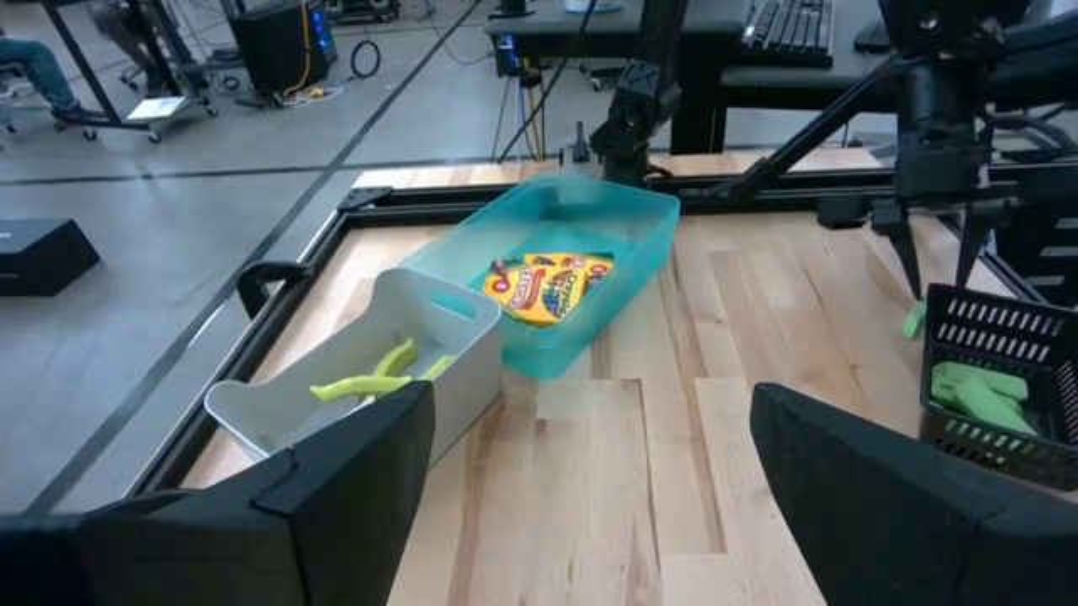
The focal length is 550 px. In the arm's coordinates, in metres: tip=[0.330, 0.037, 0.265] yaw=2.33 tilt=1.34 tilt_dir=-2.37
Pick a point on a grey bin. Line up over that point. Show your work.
Grey bin: at (428, 310)
Where the gripper would land: below the picture
Gap right in the picture: about -0.131 m
Gap up in the picture: about 0.335 m
Picture right, in the arm's axes = (cos(yaw), sin(yaw)) = (cos(2.33), sin(2.33)) = (-0.688, 0.725)
Picture up, in the arm's axes = (-sin(yaw), cos(yaw)) = (-0.725, -0.688)
Move = gap right * picture right + gap up * picture up = -0.131 * (-0.688, 0.725) + 0.335 * (-0.725, -0.688) = (-0.153, -0.325) m
Goal = tip + move = (0.330, 0.037) + (-0.153, -0.325) = (0.177, -0.288) m
Length of the move = sqrt((-0.153)^2 + (-0.325)^2) = 0.359 m
Lined up before moving (within 0.02 m)? 0.359 >= 0.02, so no
